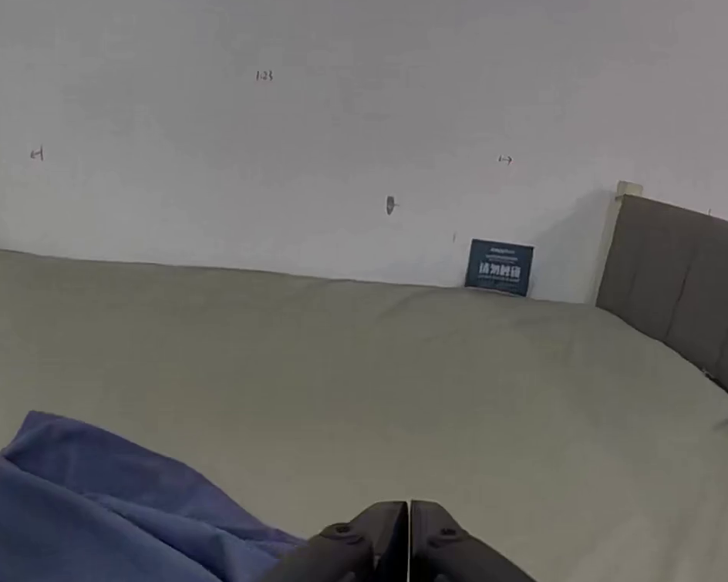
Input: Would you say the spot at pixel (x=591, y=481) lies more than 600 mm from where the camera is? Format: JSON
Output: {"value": false}
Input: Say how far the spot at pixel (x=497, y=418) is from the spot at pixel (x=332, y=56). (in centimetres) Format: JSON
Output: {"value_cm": 86.3}
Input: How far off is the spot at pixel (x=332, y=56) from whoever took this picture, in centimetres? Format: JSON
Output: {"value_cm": 93.8}
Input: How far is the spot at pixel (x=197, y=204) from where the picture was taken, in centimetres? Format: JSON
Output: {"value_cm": 102.6}
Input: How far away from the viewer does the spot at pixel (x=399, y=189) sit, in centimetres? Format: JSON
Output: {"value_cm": 104.5}
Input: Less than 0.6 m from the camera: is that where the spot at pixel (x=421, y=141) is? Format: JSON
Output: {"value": false}
